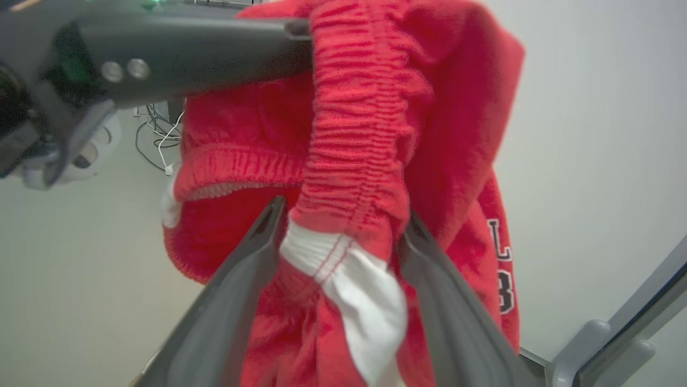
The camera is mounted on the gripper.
(1) Camera-wise, pixel (112, 201) or pixel (578, 294), which is closer?
Solution: pixel (578, 294)
(2) Order pixel (123, 330) and pixel (630, 104) by distance to the camera: which is closest?
Solution: pixel (630, 104)
(3) What distance is pixel (72, 343) from the camera at?
Solution: approx. 20.2 in
(4) Work out how far pixel (606, 325) is from the camera's viewpoint.
Solution: approx. 19.4 in
